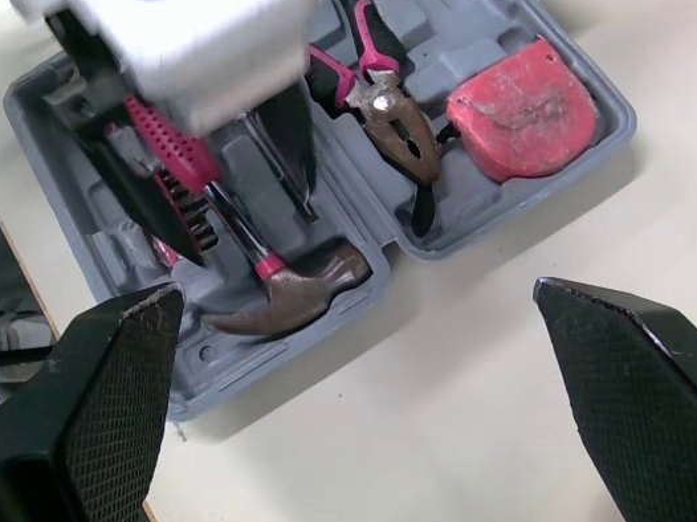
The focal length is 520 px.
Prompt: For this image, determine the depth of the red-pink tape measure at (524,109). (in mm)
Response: The red-pink tape measure at (524,109) sits about 233 mm away.

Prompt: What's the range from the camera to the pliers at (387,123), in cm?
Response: Roughly 24.3 cm from the viewpoint.

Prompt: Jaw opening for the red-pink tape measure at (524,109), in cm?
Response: I'd put it at 5.9 cm.

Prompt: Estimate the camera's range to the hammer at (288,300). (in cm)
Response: The depth is 22.7 cm.

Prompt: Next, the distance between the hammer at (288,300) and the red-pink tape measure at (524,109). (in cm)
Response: Close to 13.6 cm.

